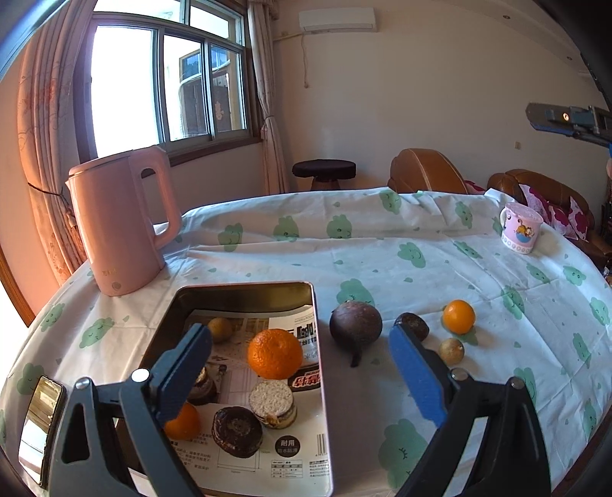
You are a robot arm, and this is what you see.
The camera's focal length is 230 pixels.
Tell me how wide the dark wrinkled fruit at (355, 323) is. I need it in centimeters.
4.7

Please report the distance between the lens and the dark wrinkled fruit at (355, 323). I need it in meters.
0.191

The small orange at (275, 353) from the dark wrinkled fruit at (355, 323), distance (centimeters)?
7.2

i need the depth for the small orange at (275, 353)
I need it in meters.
0.176

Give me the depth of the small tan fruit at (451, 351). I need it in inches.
6.8

